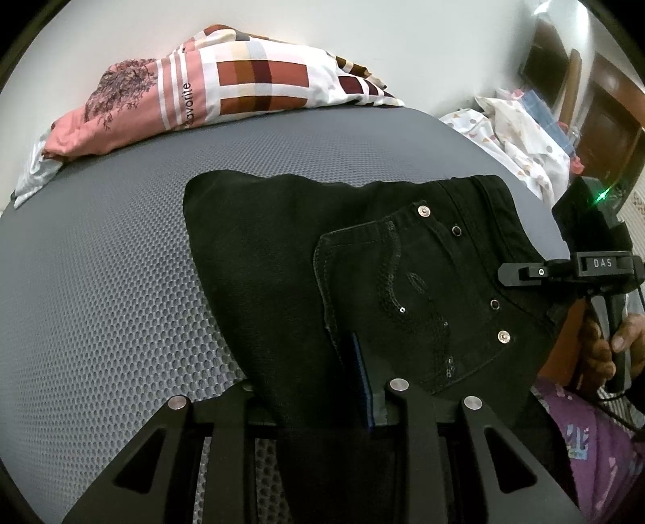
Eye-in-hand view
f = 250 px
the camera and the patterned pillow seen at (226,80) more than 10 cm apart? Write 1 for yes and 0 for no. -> 1
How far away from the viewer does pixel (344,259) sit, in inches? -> ~5.7 in
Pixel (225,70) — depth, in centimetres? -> ~26.4 cm
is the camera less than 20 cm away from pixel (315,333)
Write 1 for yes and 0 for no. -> 1
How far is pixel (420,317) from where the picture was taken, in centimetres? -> ~13.7 cm
